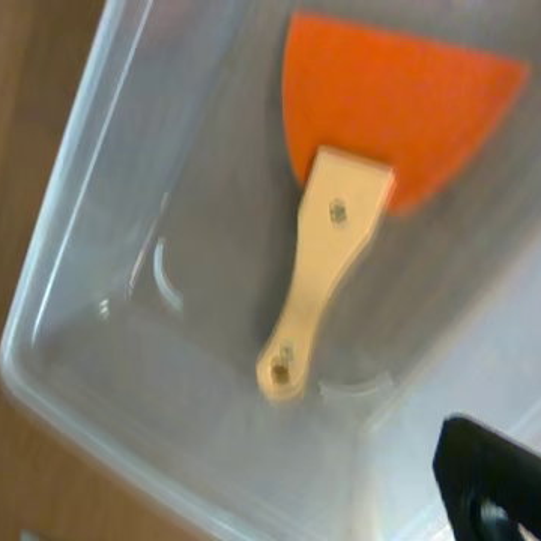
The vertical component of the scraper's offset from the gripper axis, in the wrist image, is 5 centimetres up.
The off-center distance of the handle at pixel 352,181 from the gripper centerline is 6 centimetres to the right.
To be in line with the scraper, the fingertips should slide 8 centimetres to the right.
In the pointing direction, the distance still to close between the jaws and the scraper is 15 centimetres.
